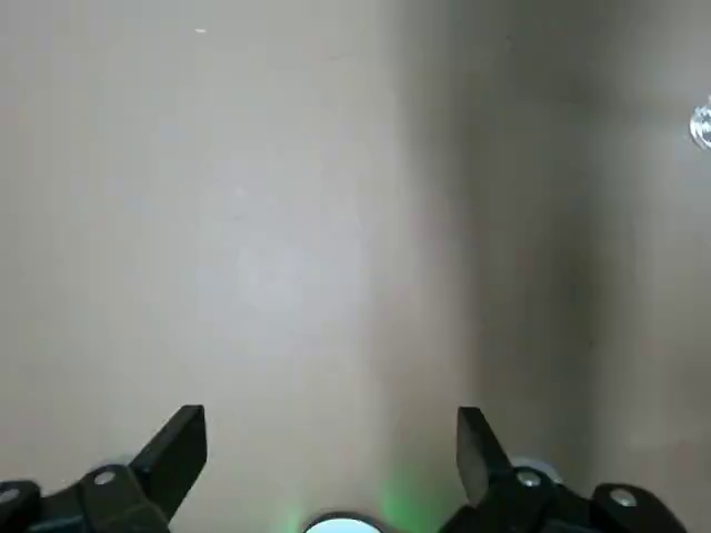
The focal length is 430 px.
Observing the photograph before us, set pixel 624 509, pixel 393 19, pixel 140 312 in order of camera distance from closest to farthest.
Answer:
pixel 624 509 < pixel 393 19 < pixel 140 312

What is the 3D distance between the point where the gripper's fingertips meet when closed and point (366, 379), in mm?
448

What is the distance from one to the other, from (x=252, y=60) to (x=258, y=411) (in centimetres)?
45.0

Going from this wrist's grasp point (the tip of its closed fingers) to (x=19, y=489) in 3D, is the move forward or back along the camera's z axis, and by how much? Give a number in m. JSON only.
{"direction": "back", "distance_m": 0.063}

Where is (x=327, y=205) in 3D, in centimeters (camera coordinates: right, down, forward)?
(-3.6, -8.0, 51.7)

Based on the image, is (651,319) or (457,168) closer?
(457,168)

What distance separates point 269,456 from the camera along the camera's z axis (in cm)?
63.2

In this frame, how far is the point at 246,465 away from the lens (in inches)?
25.07

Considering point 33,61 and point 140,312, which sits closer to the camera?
point 33,61

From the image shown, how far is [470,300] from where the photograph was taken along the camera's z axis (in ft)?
1.833

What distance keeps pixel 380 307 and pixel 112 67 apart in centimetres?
41.0

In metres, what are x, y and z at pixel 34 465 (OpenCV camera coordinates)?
(-0.475, 0.285, 0.629)

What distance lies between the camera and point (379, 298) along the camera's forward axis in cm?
55.5

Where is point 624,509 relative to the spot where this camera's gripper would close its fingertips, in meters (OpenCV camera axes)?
(0.062, -0.003, -0.070)

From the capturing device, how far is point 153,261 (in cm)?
53.5

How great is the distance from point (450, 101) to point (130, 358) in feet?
1.709

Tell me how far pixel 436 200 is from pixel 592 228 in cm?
20.1

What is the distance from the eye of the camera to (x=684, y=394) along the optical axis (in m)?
0.611

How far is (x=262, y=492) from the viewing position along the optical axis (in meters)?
0.653

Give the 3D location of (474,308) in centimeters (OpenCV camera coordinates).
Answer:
(15.3, 4.6, 56.2)

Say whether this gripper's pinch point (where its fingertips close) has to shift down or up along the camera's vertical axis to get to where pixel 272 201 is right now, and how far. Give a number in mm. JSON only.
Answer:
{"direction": "up", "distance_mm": 135}

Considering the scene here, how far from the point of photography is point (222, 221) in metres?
0.521

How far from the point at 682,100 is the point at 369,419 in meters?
0.552

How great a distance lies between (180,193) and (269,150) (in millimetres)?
119

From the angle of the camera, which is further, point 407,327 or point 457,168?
point 407,327

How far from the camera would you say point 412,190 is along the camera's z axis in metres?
0.513

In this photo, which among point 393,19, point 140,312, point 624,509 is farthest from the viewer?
point 140,312
